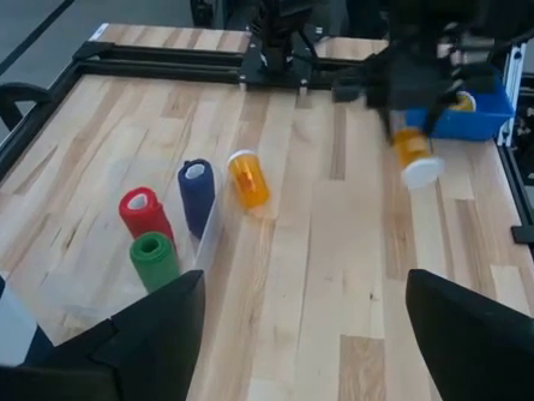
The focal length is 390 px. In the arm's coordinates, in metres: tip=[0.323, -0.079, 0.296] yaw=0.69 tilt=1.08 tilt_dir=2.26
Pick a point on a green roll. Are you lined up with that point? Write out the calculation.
Green roll: pixel (151, 251)
Spot straight below the gripper: below the image
Gap right in the image ≈ -0.129 m
Gap up in the image ≈ 0.165 m
Image right, in the arm's axes = (cos(yaw), sin(yaw)) = (cos(0.69), sin(0.69)) = (0.771, 0.637)
Image up, in the arm's axes = (-sin(yaw), cos(yaw)) = (-0.637, 0.771)
Move = gap right × image right + gap up × image up = -0.129 × (0.771, 0.637) + 0.165 × (-0.637, 0.771) = (-0.205, 0.045) m
New position = tip + move = (0.323, -0.079) + (-0.205, 0.045) = (0.118, -0.034) m
Distance to move = √((-0.205)² + 0.045²) = 0.210 m
Lined up (within 0.02 m)? 0.210 ≥ 0.02, so no
